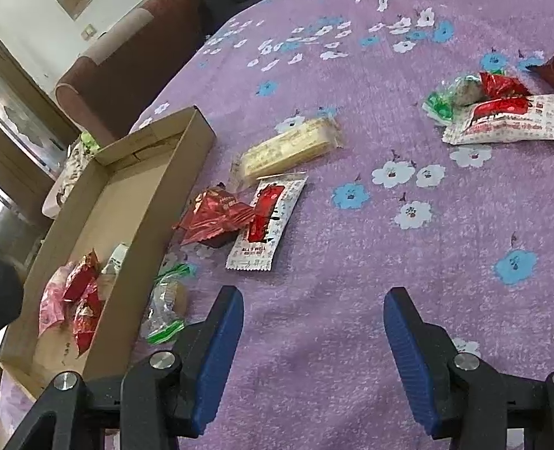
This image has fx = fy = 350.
Q: Point (358,75) vs point (387,245): how much deeper into the scene is the first?
(A) 10.0 cm
(B) 45.2 cm
(C) 21.2 cm
A: A
Q: Between point (56,340) and point (322,336), which is further from where the shot was taken?
(A) point (322,336)
(B) point (56,340)
A: B
Q: Tell me the distance from the viewpoint to point (306,190).
(A) 9.6 cm
(B) 14.8 cm
(C) 22.8 cm
(D) 35.1 cm
A: C
Q: Tell me the distance between the camera and point (539,100).
(A) 7.2 cm
(B) 29.1 cm
(C) 3.6 cm
(D) 14.5 cm
A: D
Q: Looking at this photo, what's the depth of point (260,156)?
(A) 14.0 cm
(B) 26.3 cm
A: B
Q: how far apart point (322,336) and point (260,156)
(A) 15.2 cm
(B) 32.3 cm
A: A
